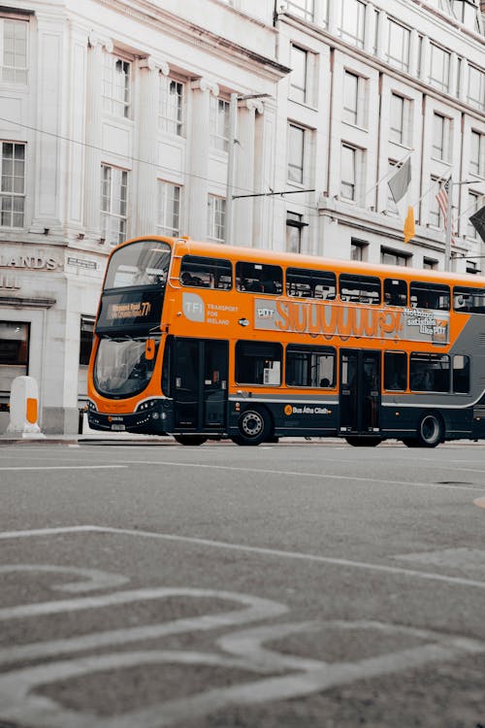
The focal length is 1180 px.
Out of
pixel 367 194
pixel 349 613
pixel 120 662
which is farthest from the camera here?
pixel 367 194

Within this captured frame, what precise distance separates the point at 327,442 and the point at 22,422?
12.0 meters

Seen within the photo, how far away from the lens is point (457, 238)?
53.8 m

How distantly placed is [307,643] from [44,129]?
102ft

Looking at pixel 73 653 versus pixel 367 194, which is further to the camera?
pixel 367 194

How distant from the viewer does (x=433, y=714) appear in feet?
11.2

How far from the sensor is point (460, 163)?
5519 centimetres

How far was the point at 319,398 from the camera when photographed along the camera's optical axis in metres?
26.1

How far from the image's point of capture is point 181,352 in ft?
78.6

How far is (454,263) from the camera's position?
54.1 metres

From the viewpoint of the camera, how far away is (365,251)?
157ft

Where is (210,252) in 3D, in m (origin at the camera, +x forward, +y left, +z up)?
(24.39, 0.67, 2.30)

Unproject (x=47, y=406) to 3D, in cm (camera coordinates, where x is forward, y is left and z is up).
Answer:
(3356, 556, -120)

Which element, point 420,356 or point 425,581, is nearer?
point 425,581

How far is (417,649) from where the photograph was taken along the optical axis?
13.9ft

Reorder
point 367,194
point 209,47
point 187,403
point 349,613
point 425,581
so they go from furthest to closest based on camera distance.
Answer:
point 367,194, point 209,47, point 187,403, point 425,581, point 349,613

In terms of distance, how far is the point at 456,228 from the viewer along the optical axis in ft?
180

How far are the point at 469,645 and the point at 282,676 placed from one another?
937 mm

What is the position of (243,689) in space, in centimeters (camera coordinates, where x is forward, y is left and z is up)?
(358, 0, -99)

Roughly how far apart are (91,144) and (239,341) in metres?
12.8

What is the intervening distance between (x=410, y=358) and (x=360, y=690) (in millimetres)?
24375

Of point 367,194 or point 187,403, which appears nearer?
point 187,403

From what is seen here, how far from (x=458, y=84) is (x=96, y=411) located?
36.0 meters
